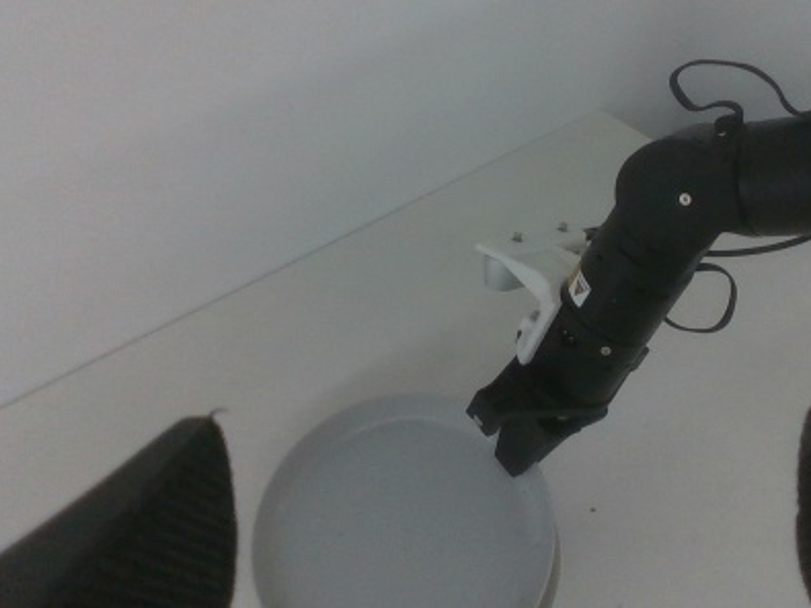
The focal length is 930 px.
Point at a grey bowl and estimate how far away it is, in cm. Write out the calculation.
Pixel: (403, 526)
Opposite edges: (261, 501), (549, 501)
Size in pixels = 549 - 261 = 288 px
Actual size ≈ 19.3 cm
Depth = focal length × actual size / size in pixels = 930 × 19.3 / 288 = 62.3 cm
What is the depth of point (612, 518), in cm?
63.0
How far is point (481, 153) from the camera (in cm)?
90.8
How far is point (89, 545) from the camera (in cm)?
8.4
